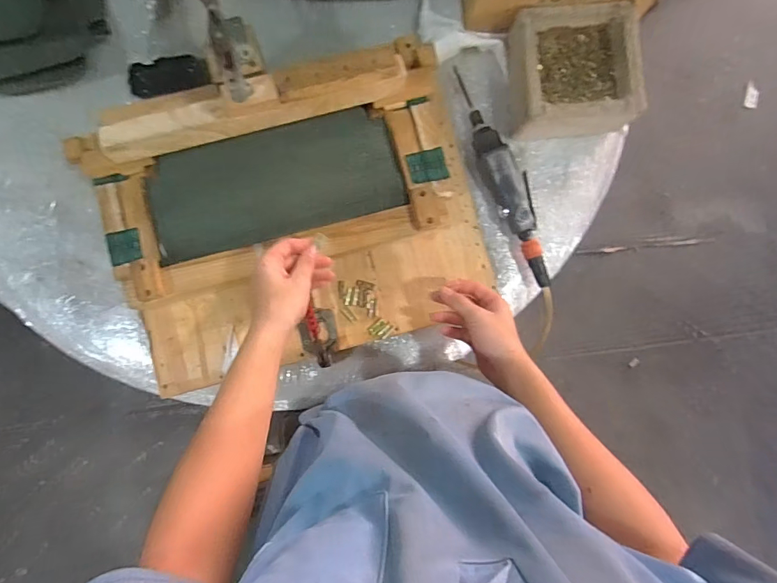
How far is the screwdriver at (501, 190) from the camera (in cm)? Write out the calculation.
Edges: (455, 66), (544, 291)
Physical size across the line of sight ≈ 37.4 cm
Size in pixels = √((544 − 455)² + (291 − 66)²) = 242 px
Focal length ≈ 430 px
Distance from the camera = focal length × physical size ÷ size in pixels = 430 × 37.4 ÷ 242 = 66.5 cm
